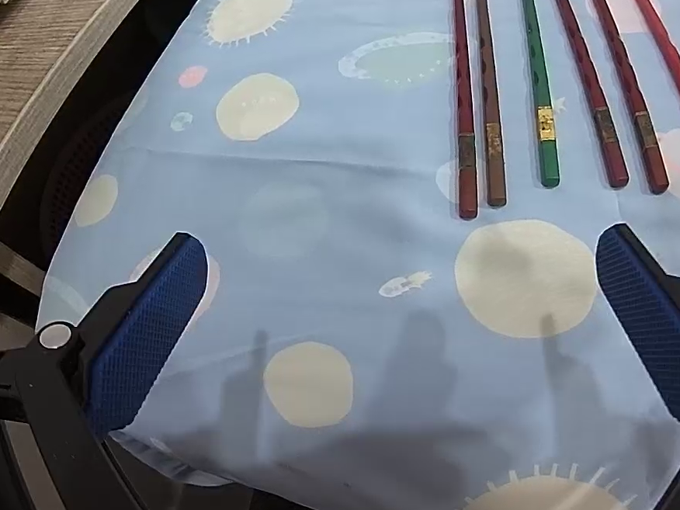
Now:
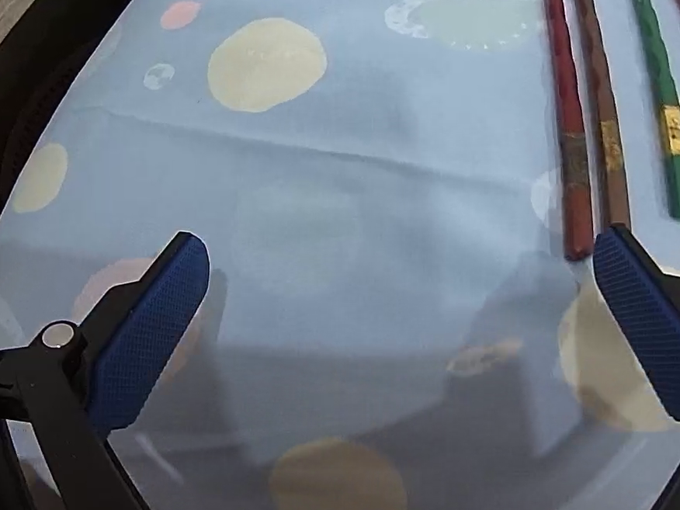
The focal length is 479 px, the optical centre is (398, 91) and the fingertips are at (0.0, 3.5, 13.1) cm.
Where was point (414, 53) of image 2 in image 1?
[359, 90]
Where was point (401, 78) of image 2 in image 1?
[350, 108]
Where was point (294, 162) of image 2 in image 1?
[278, 171]
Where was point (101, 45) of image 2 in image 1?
[133, 102]
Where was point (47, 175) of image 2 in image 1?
[102, 198]
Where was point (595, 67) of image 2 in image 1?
[486, 85]
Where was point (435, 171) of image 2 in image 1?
[373, 168]
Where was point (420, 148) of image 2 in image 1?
[363, 153]
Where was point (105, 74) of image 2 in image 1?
[140, 123]
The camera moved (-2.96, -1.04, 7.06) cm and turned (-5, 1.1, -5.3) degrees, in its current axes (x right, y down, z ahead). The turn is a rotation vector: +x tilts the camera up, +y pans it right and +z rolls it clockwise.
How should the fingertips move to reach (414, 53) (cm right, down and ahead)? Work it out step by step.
Same point in image 1: (359, 90)
Lens distortion: small
Corrected for the turn = (359, 90) rotated by (5, -1.1, 5.3) degrees = (352, 44)
Shift in x = 352 - 414 = -62 px
Pixels from centre = 352 - 398 = -46 px
Depth = (focal length * move right - pixels from centre * move ahead) / shift = (479 * (-2.96) - (-46) * 7.06) / (-62) = (-1417.84 - (-324.76)) / (-62) = -1093.08 / (-62) = 17.6 cm
Right of the camera = (x - centre x) * depth / focal length = (414 - 398) * 17.6 / 479 = 0.6 cm
Down from the camera = (y - centre y) * depth / focal length = (53 - 91) * 17.6 / 479 = -1.4 cm
Offset = (right, down, depth) - fingertips = (0.6, -1.4, 17.6) - (0.0, 3.5, 13.1) = (0.6, -4.9, 4.5) cm
Is that point where the fingertips would close? no
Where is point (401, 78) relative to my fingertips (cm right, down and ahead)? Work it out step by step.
Same point in image 1: (350, 108)
Lens distortion: small
Corrected for the turn = (350, 108) rotated by (5, -1.1, 5.3) degrees = (341, 61)
Shift in x = 341 - 401 = -60 px
Pixels from centre = 341 - 398 = -57 px
Depth = (focal length * move right - pixels from centre * move ahead) / shift = (479 * (-2.96) - (-57) * 7.06) / (-60) = (-1417.84 - (-402.42)) / (-60) = -1015.42 / (-60) = 16.9 cm
Right of the camera = (x - centre x) * depth / focal length = (401 - 398) * 16.9 / 479 = 0.1 cm
Down from the camera = (y - centre y) * depth / focal length = (78 - 91) * 16.9 / 479 = -0.5 cm
Offset = (right, down, depth) - fingertips = (0.1, -0.5, 16.9) - (0.0, 3.5, 13.1) = (0.1, -4.0, 3.8) cm
Is that point where the fingertips would close? no
